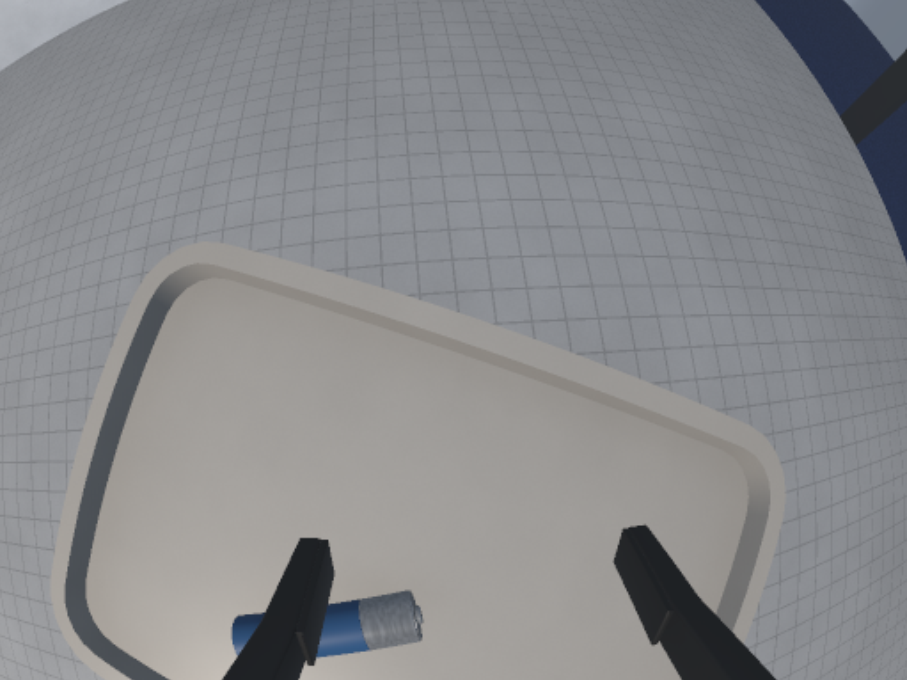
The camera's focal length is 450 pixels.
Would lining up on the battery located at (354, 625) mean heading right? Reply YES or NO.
NO
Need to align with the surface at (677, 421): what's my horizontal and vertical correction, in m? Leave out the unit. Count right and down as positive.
+0.059, -0.017
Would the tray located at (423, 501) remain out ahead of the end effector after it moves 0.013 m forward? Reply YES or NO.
YES
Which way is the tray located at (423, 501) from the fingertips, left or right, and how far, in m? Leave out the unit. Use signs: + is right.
-0.012
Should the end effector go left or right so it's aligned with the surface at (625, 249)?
right
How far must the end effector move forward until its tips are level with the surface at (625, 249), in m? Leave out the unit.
0.072
